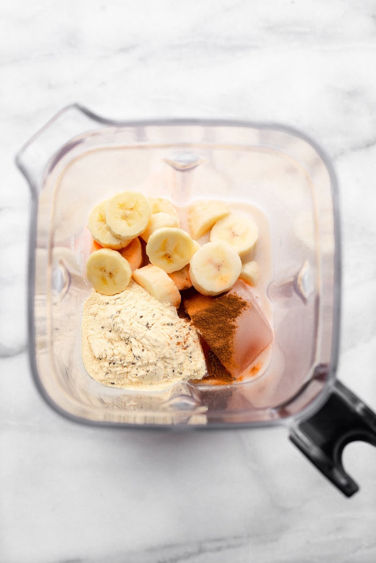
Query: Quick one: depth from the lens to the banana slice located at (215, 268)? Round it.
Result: Around 46 cm.
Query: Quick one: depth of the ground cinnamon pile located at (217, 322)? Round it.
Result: Around 46 cm.
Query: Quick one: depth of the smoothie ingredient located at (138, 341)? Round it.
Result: Around 45 cm.
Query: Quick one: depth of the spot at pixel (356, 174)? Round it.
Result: Around 51 cm.
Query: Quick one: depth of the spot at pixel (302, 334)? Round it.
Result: Around 46 cm.
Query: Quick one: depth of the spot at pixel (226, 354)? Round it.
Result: Around 46 cm.
